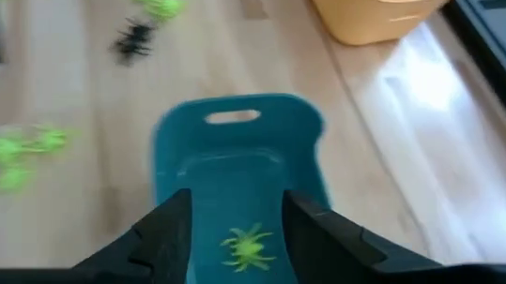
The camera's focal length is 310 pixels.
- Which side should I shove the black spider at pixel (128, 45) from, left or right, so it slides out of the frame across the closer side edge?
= right
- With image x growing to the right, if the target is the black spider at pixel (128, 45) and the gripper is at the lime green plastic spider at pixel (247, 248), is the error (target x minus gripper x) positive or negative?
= negative
